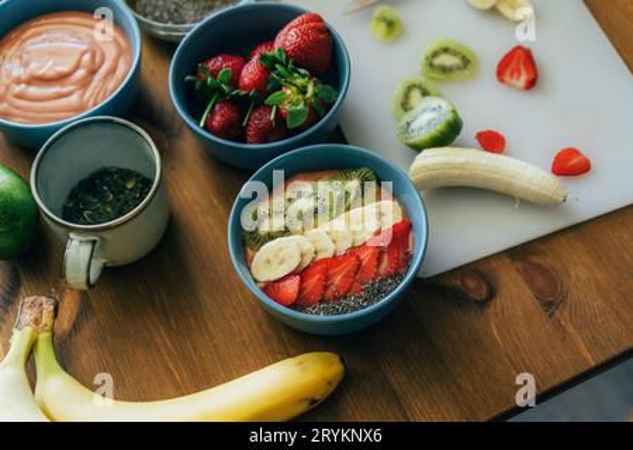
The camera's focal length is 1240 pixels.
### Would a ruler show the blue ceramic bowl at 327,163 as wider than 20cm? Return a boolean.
false

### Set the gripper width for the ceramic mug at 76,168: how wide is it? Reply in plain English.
Edge to edge, the ceramic mug at 76,168 spans 8.6cm.

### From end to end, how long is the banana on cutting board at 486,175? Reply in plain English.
The estimated length of the banana on cutting board at 486,175 is 10.5cm.

